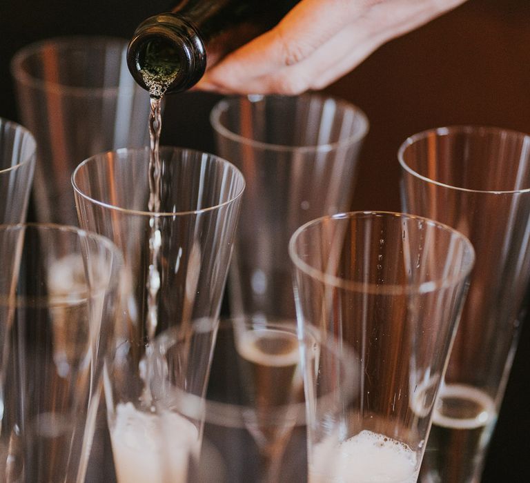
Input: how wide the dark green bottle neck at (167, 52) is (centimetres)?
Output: roughly 2.6 cm
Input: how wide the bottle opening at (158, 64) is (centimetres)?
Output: roughly 1.9 cm
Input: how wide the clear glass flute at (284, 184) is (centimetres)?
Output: roughly 5.8 cm
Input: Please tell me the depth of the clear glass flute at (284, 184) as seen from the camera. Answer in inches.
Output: roughly 20.8 in
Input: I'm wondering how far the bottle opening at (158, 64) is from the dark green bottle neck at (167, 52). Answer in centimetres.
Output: roughly 0.5 cm
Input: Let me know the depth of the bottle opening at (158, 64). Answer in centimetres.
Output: roughly 43.0 cm
